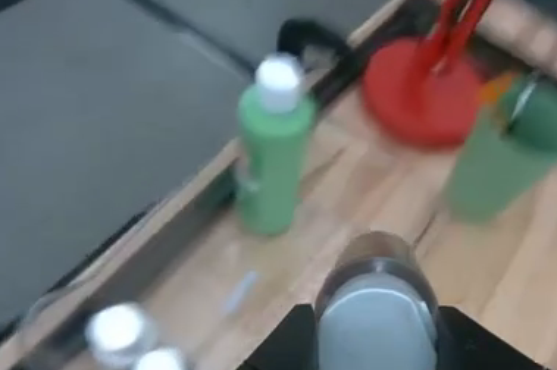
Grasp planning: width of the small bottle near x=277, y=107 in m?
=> roughly 0.043 metres
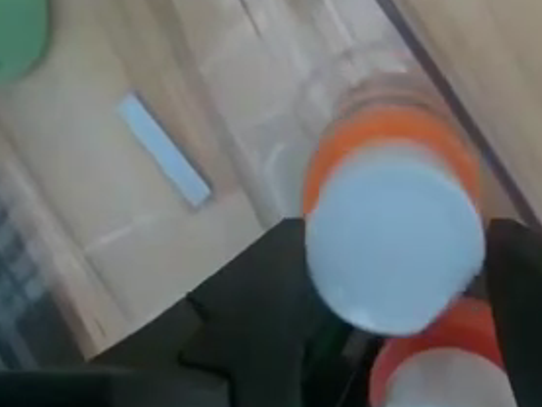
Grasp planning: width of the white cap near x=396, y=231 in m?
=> roughly 0.025 metres
